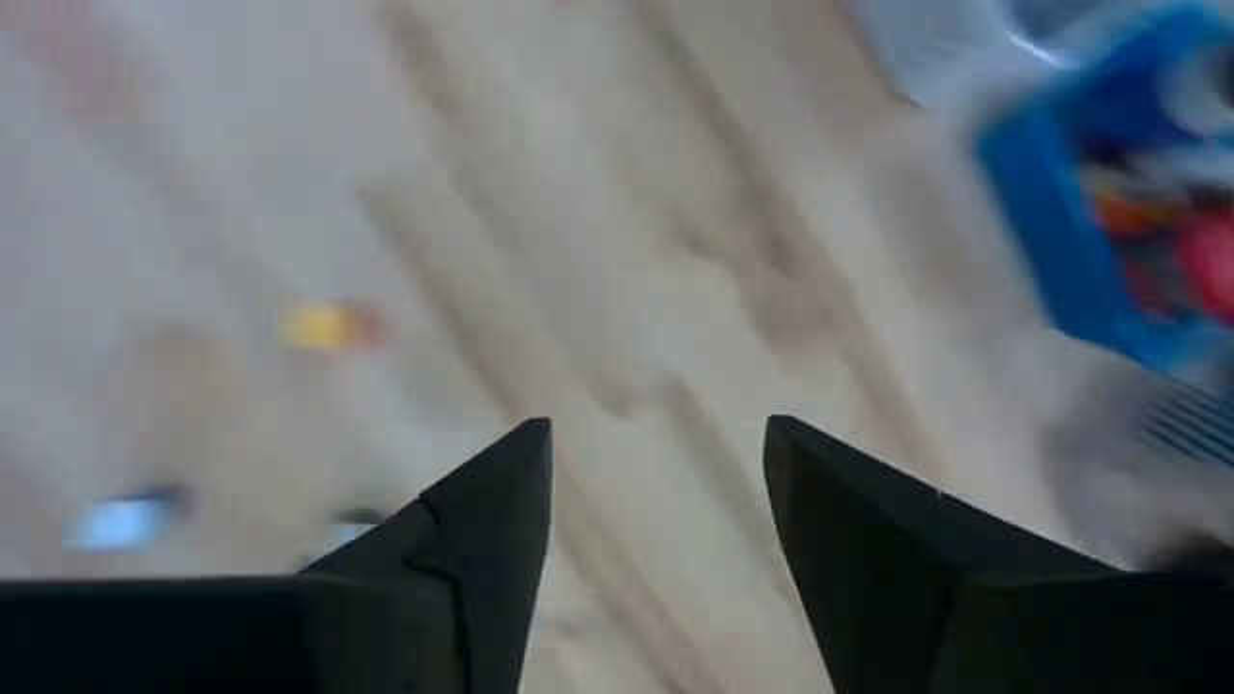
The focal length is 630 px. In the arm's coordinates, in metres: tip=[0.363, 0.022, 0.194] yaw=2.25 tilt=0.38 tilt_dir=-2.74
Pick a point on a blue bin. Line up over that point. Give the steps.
Blue bin: at (1130, 213)
Spot straight below the gripper: (590, 382)
Offset right in the picture ≈ 0.264 m
Offset up in the picture ≈ 0.085 m
Picture right, in the arm's axes = (cos(yaw), sin(yaw)) = (cos(2.25), sin(2.25)) = (-0.628, 0.778)
Picture up, in the arm's axes = (-sin(yaw), cos(yaw)) = (-0.778, -0.628)
Move = offset right × picture right + offset up × picture up = 0.264 × (-0.628, 0.778) + 0.085 × (-0.778, -0.628) = (-0.232, 0.152) m
Goal = tip + move = (0.363, 0.022) + (-0.232, 0.152) = (0.131, 0.174) m
Distance to move = √((-0.232)² + 0.152²) = 0.277 m
Already lined up (within 0.02 m)? 0.277 ≥ 0.02, so no
